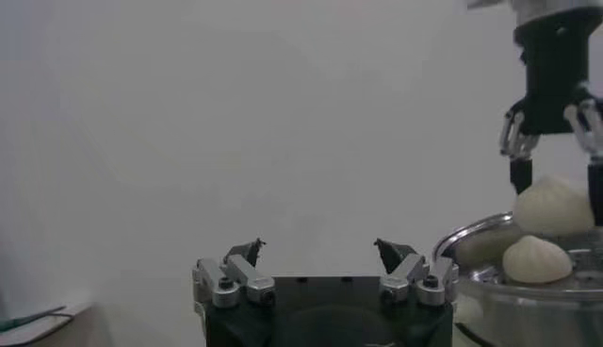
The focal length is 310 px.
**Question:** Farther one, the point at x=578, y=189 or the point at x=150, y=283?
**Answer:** I'd go with the point at x=150, y=283.

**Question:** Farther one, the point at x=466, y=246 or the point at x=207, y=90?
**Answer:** I'd go with the point at x=207, y=90.

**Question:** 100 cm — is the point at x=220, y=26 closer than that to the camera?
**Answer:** yes

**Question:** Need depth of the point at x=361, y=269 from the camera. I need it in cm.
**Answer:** It's about 65.8 cm away.

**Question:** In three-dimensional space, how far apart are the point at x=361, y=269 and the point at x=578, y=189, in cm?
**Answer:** 42.7 cm

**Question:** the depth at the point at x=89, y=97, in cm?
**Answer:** Around 63.9 cm.

